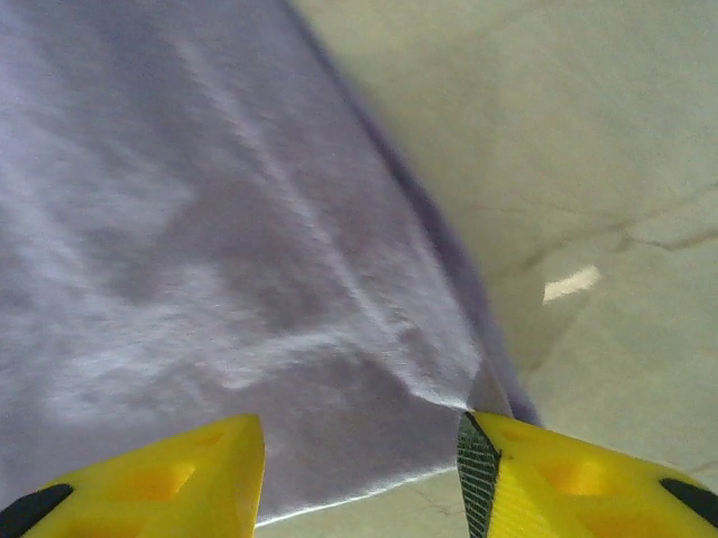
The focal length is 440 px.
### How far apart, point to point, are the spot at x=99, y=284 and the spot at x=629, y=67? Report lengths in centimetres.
12.4 cm

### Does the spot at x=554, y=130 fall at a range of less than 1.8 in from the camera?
no

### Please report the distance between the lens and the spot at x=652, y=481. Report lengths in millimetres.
63 mm

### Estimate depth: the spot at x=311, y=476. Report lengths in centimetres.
12.3 cm

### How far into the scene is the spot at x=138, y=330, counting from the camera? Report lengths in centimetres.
11.3 cm

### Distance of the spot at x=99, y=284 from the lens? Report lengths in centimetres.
11.0 cm

